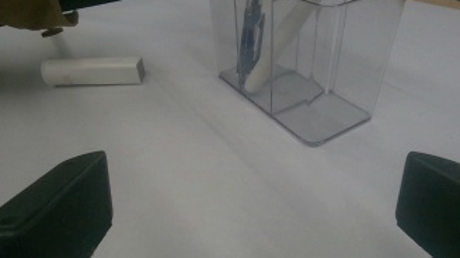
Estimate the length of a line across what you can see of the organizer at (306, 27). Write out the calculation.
True size ~ 12.8 cm
Edge pixels: (218, 60), (387, 60)
Size in pixels = 387 - 218 = 169 px
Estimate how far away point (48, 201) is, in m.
0.060
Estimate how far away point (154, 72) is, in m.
0.297
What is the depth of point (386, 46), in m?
0.177
